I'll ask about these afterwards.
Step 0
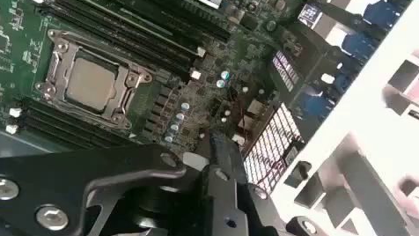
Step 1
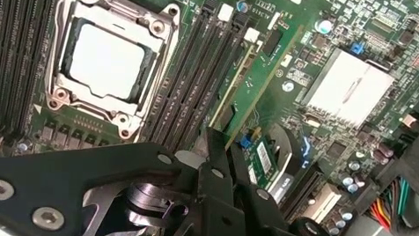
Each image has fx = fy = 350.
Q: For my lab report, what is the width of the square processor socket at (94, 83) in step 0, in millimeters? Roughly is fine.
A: 44 mm, roughly.
